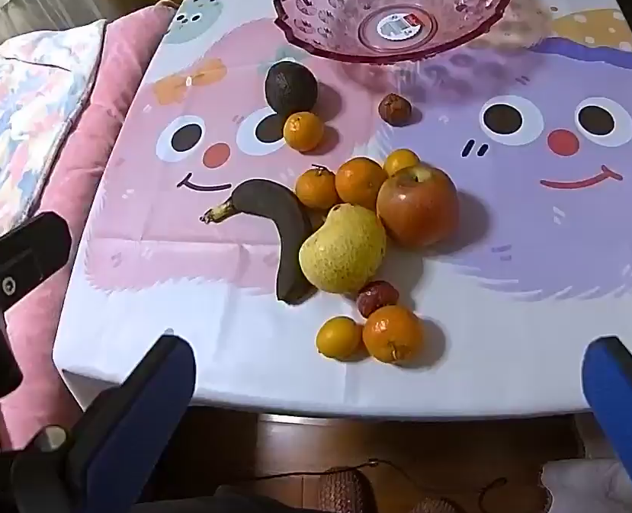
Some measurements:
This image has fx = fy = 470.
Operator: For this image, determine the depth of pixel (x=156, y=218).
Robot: 49.0 centimeters.
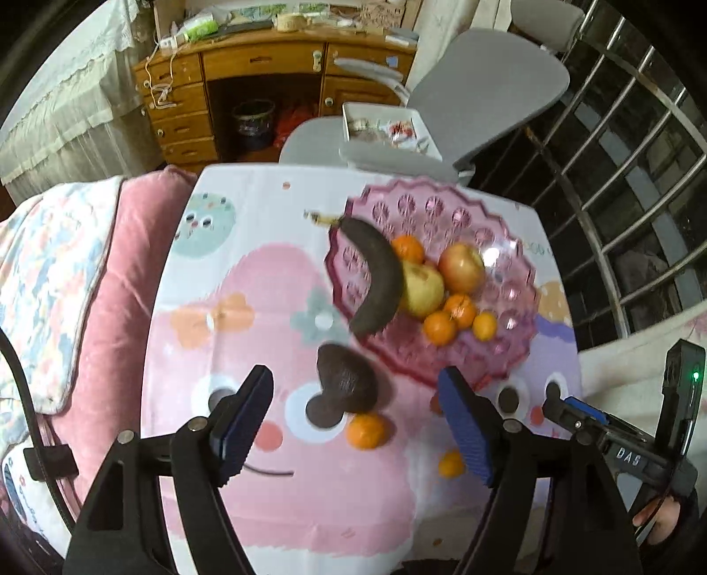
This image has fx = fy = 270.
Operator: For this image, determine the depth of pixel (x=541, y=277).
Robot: 39.9 centimeters.
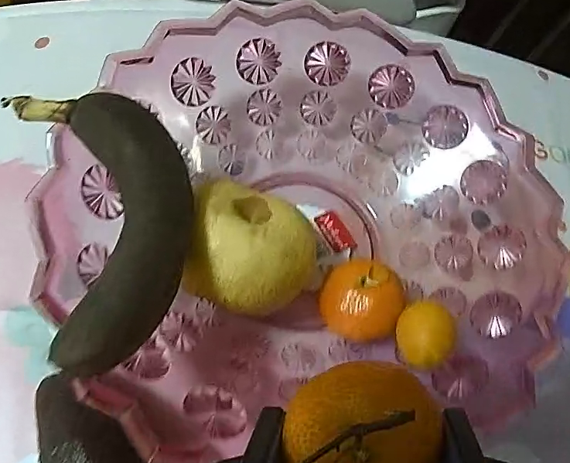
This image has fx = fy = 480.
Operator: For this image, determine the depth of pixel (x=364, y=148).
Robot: 30.2 centimeters.
